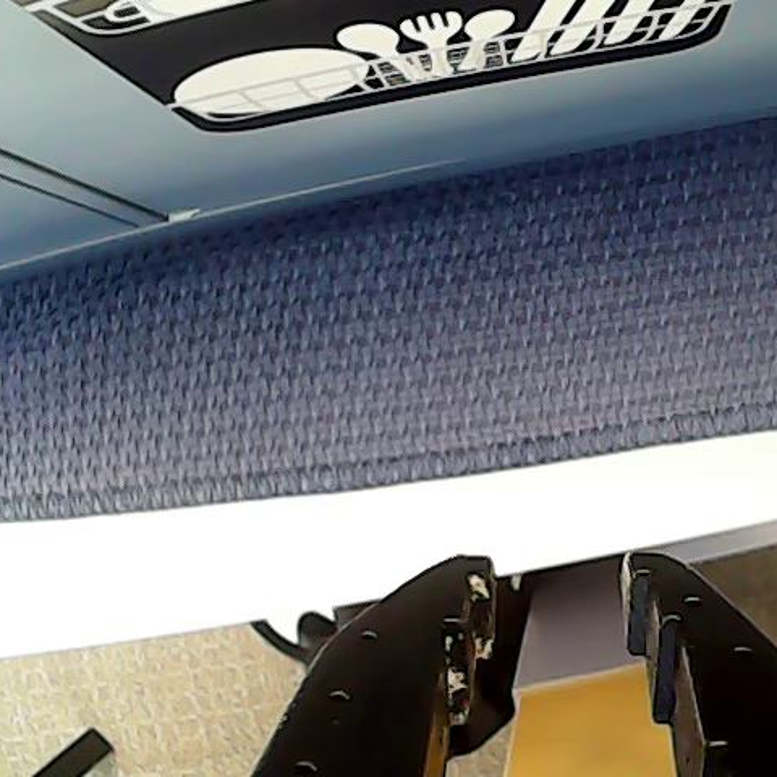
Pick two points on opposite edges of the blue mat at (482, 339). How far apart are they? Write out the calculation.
Real size ≈ 8.3 cm
Edge pixels: (460, 177), (500, 466)
Size in pixels = √((500 - 460)² + (466 - 177)²) = 292 px
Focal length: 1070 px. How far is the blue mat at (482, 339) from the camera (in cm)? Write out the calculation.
Depth = focal length · real size / size in pixels = 1070 · 8.3 / 292 = 30.4 cm
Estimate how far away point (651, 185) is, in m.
0.298
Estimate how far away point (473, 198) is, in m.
0.300
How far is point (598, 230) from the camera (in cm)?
30.0
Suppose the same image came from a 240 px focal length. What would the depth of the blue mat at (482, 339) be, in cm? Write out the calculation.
Depth = focal length · real size / size in pixels = 240 · 8.3 / 292 = 6.8 cm
